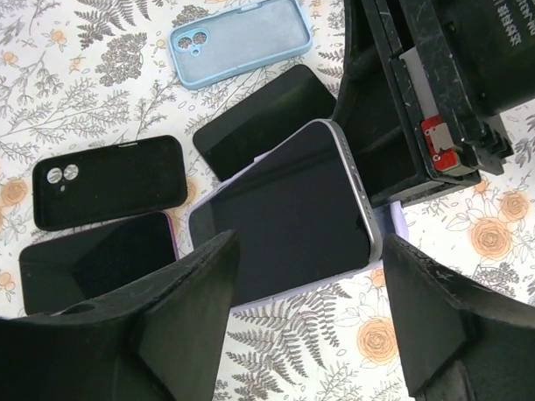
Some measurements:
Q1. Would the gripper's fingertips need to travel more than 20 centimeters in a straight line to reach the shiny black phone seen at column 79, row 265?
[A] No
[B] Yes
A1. B

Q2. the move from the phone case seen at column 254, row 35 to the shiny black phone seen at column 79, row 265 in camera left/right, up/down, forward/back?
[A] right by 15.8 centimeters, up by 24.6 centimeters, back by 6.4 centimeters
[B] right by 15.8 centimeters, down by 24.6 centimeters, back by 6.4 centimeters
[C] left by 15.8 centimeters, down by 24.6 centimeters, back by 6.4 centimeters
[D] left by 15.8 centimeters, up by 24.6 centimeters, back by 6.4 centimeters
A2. C

